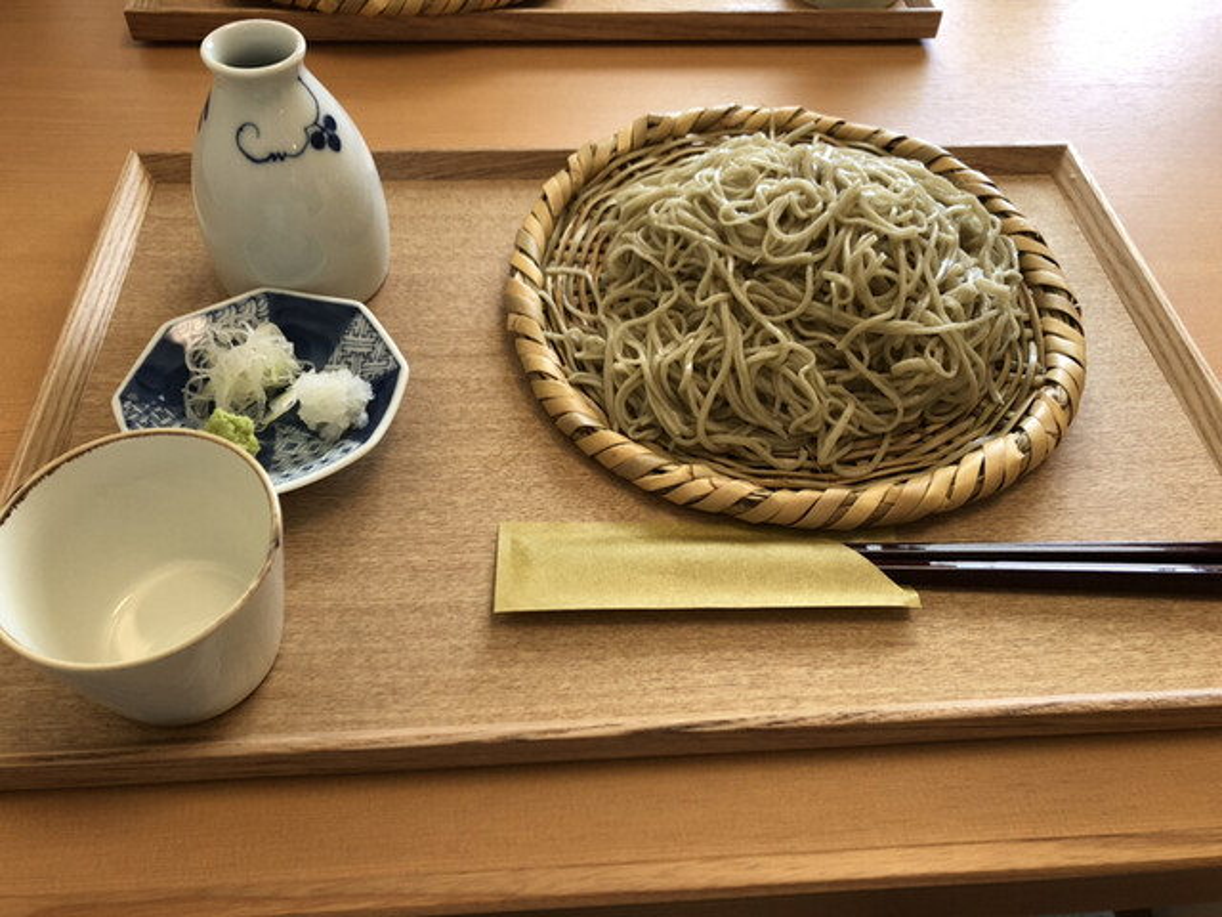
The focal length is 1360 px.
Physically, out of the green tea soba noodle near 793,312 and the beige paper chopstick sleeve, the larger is the green tea soba noodle.
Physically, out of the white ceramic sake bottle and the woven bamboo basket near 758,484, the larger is the woven bamboo basket.
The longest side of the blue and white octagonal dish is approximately 0.11 m.
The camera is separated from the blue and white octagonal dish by 0.55 m.
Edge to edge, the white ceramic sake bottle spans 0.07 m.
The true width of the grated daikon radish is 0.03 m.
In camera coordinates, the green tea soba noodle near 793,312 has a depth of 0.55 m.
